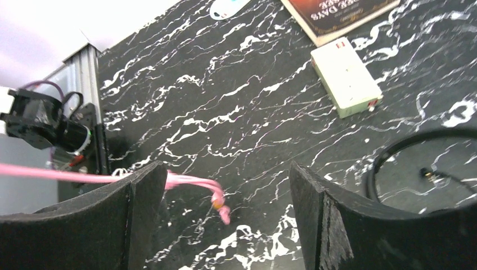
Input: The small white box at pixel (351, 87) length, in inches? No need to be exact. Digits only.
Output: 5
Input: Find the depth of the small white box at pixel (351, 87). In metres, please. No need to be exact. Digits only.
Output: 0.33
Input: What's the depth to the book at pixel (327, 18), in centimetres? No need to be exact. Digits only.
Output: 42
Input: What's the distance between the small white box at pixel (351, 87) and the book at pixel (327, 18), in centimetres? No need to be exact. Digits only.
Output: 16
